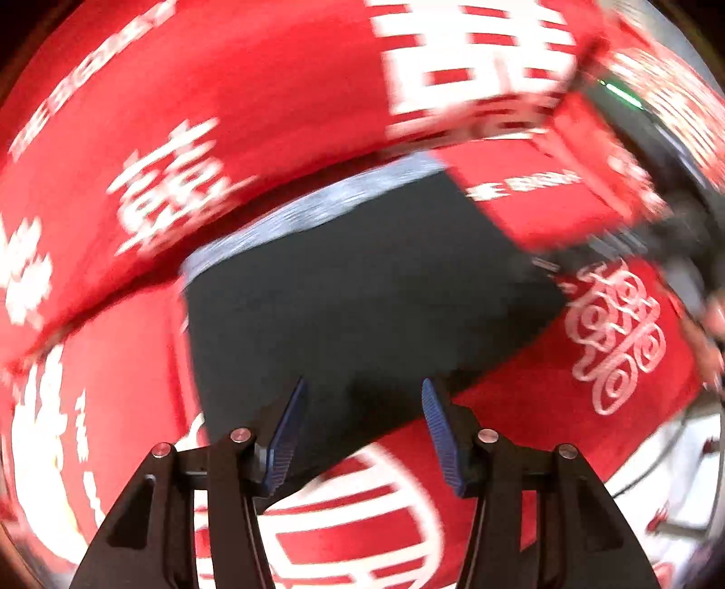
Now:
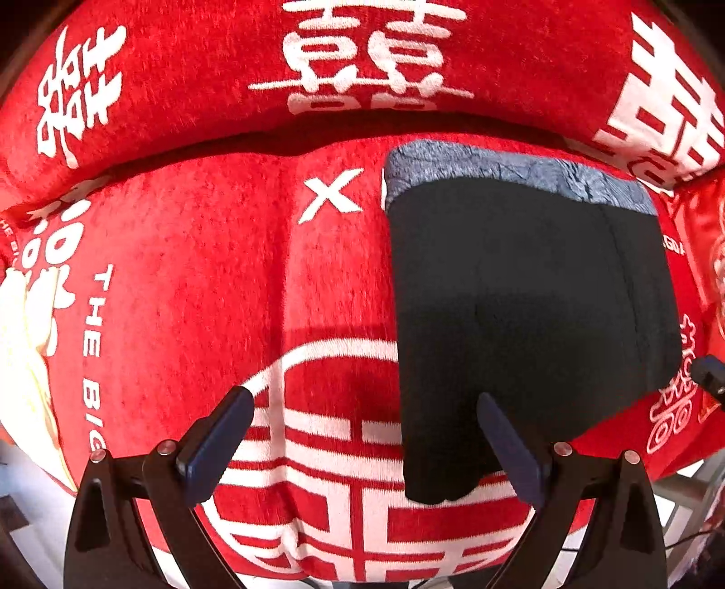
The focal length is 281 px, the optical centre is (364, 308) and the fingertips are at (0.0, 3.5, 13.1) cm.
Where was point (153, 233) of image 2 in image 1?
[103, 364]
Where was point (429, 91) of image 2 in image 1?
[222, 196]
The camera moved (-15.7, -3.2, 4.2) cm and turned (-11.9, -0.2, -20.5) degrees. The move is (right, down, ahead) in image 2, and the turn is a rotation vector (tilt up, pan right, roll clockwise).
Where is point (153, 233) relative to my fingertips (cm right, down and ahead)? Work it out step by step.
Match in image 1: (103, 364)
Lens distortion: too large to triangulate
Depth ≈ 21.8 cm
Right of the camera ≈ -21.5 cm
Down from the camera ≈ -7.6 cm
From the fingertips = (right, down, depth) − fingertips = (-21.5, -7.6, 21.8) − (0.0, 3.5, 13.1) = (-21.5, -11.1, 8.7) cm
If I closed now, would that point be between the fingertips? no
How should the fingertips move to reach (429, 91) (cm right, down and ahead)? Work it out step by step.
Match in image 1: (222, 196)
Lens distortion: too large to triangulate
Depth ≈ 19.0 cm
Right of the camera ≈ 5.8 cm
Down from the camera ≈ -19.4 cm
From the fingertips = (right, down, depth) − fingertips = (5.8, -19.4, 19.0) − (0.0, 3.5, 13.1) = (5.8, -22.9, 5.9) cm
If I closed now, would that point be between the fingertips? no
